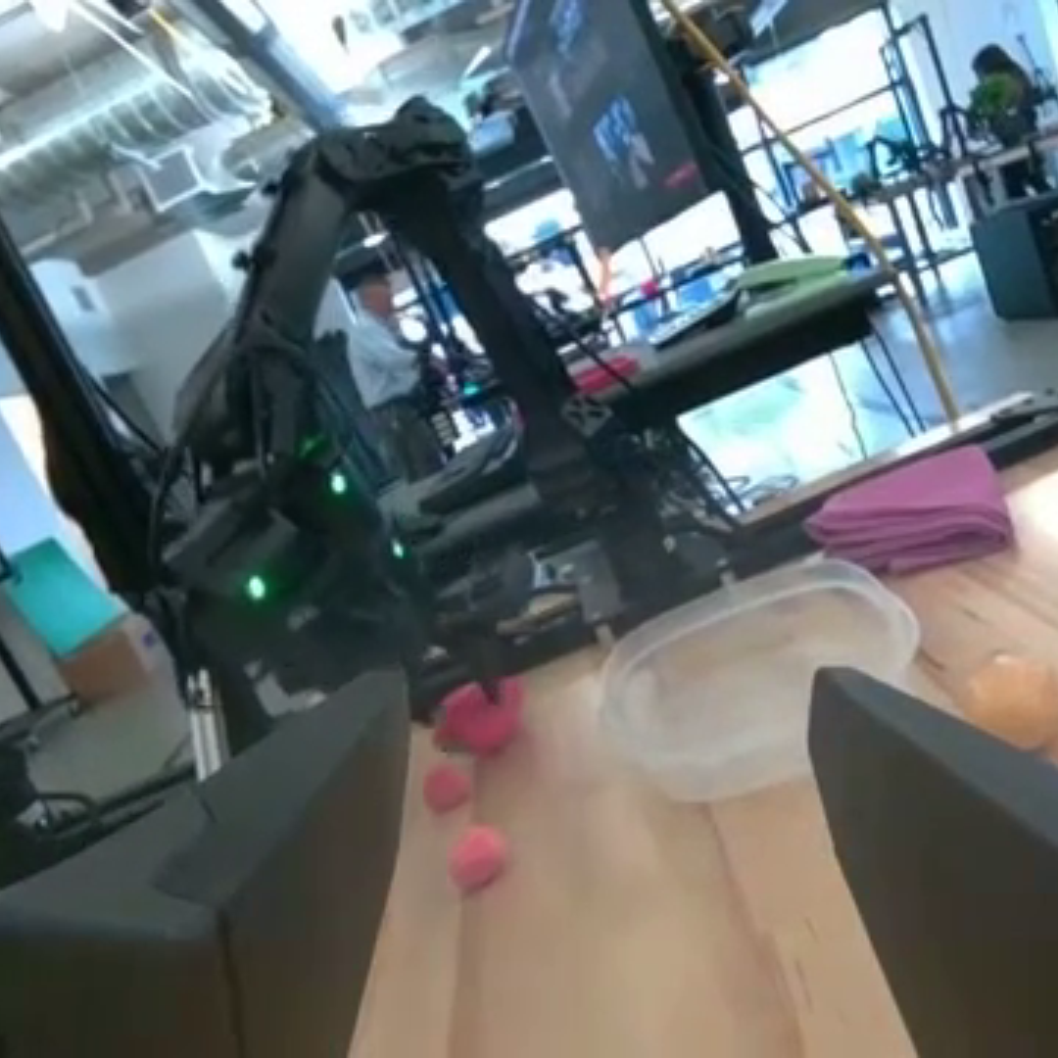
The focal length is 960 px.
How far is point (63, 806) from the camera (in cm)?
87.5
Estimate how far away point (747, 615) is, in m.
0.69
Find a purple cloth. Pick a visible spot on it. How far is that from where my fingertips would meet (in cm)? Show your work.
Where the fingertips would meet: pixel (625, 696), depth ~ 10.9 cm
Purple cloth: pixel (924, 515), depth ~ 64.9 cm
Forward = object depth - fingertip depth = 64.9 - 10.9 = 54.0 cm
Right of the fingertips ~ 25.7 cm
Down from the fingertips ~ -3.1 cm
Total distance = sqrt(forward**2 + right**2 + down**2) = sqrt(54.0**2 + 25.7**2 + (-3.1)**2) = 59.9 cm
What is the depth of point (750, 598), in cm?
61.7
